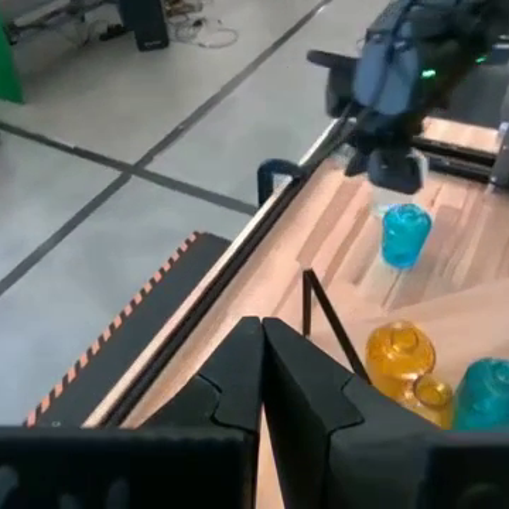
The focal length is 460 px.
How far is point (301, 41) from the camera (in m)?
3.38
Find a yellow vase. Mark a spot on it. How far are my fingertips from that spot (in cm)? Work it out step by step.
Where the fingertips would meet: pixel (265, 338), depth ≈ 11.0 cm
Yellow vase: pixel (398, 348), depth ≈ 48.1 cm
Ahead = object depth - fingertip depth = 48.1 - 11.0 = 37.1 cm
Right of the fingertips ≈ 17.4 cm
Down from the fingertips ≈ 7.6 cm
Distance = sqrt(ahead^2 + right^2 + down^2) = sqrt(37.1^2 + 17.4^2 + 7.6^2) = 41.7 cm
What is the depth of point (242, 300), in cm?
72.4
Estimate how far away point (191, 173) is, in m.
2.43
